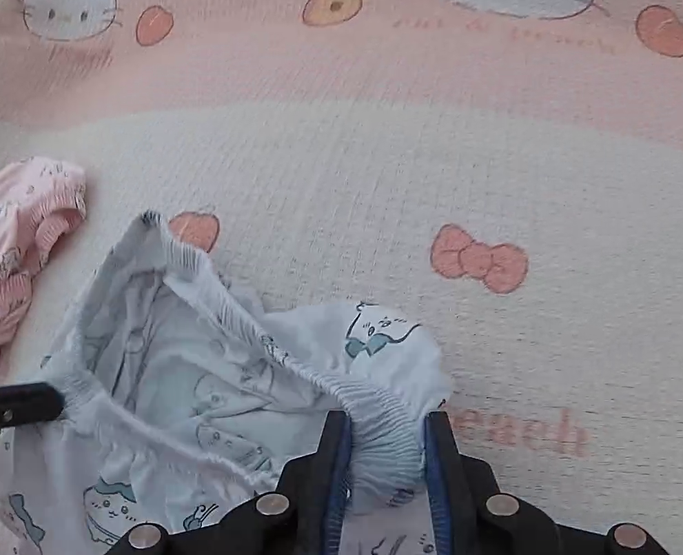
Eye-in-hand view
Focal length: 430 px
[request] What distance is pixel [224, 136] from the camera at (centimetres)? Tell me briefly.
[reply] The distance between the lens and pixel [224, 136] is 33.9 centimetres.
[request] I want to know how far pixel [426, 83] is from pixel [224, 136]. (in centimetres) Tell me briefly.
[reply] Pixel [224, 136] lies at a distance from pixel [426, 83] of about 17.5 centimetres.
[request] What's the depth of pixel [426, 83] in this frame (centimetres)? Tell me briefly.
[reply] Along the camera's viewing axis, pixel [426, 83] is 32.1 centimetres out.
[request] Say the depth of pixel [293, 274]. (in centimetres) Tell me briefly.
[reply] Relative to the camera, pixel [293, 274] sits at a depth of 24.7 centimetres.
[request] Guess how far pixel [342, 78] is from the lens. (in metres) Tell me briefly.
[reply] Pixel [342, 78] appears at a camera distance of 0.347 metres.
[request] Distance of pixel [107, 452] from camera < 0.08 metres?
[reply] No.
